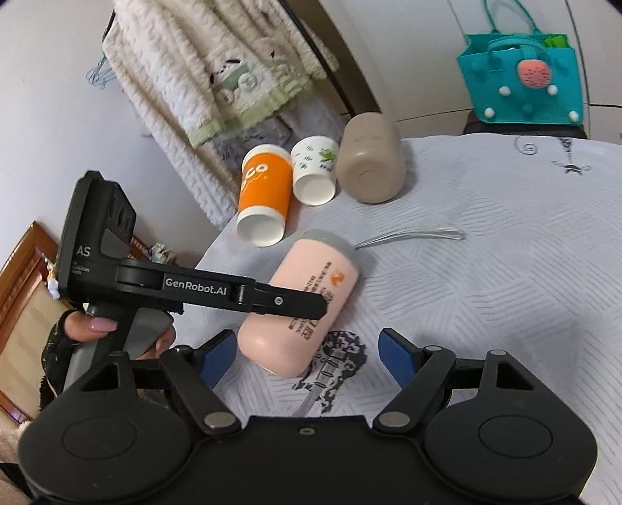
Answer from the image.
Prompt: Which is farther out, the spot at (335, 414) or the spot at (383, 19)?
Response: the spot at (383, 19)

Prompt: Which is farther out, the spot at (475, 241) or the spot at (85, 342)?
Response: the spot at (475, 241)

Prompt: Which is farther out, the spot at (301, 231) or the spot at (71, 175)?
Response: the spot at (71, 175)

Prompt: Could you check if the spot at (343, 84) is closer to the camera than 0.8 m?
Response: no

